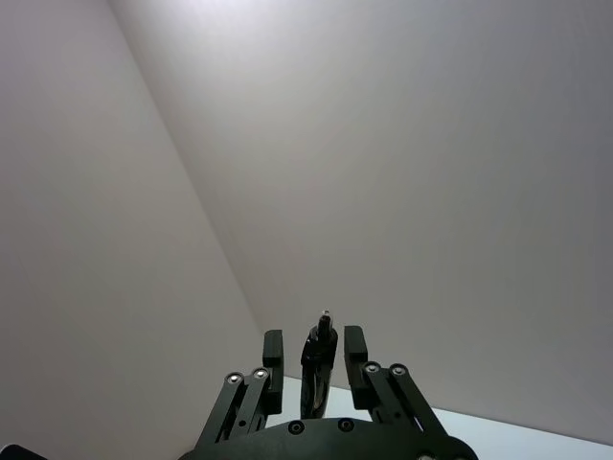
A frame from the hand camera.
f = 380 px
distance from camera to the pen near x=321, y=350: 0.160 meters.
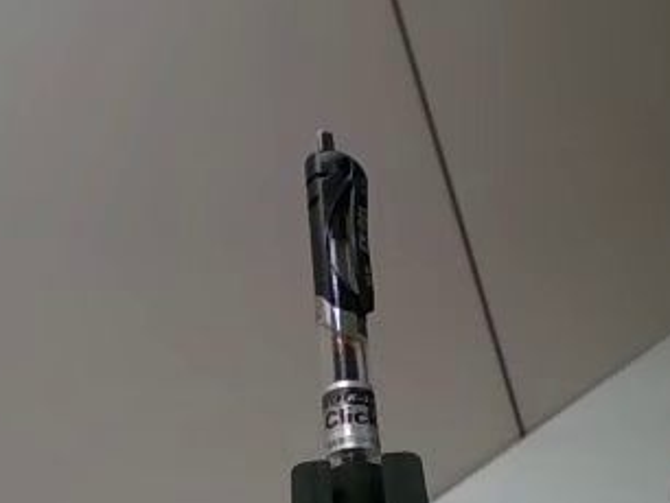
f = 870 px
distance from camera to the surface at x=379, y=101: 0.592 meters.
